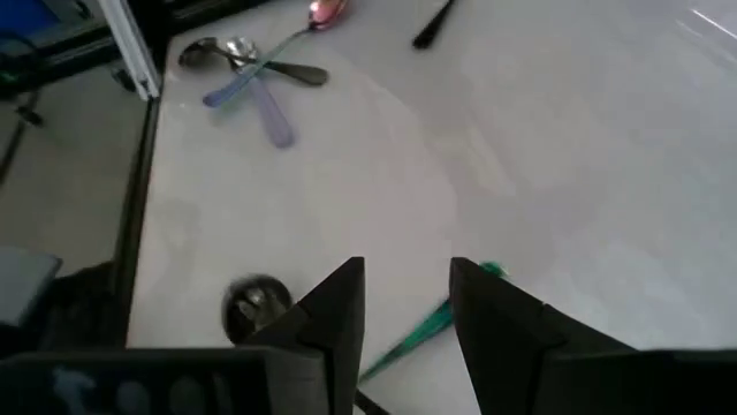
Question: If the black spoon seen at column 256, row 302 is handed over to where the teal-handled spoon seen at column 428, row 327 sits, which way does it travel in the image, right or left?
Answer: right

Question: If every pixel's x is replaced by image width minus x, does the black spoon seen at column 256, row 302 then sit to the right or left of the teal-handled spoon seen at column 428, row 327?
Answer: right

